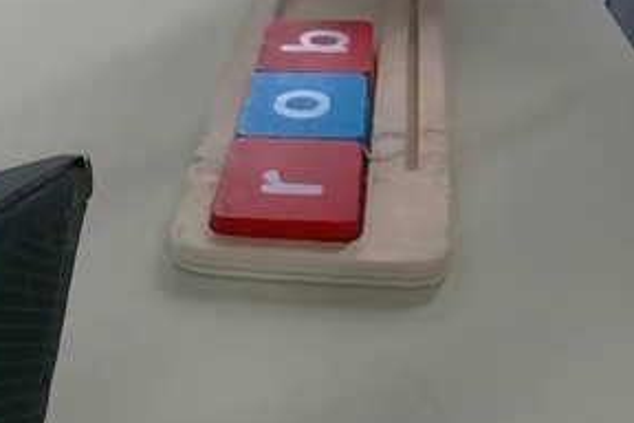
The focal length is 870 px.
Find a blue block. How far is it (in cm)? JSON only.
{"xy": [289, 104], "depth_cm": 21.4}
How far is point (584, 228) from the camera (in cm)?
19.1
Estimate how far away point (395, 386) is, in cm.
15.6
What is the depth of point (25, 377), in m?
0.080
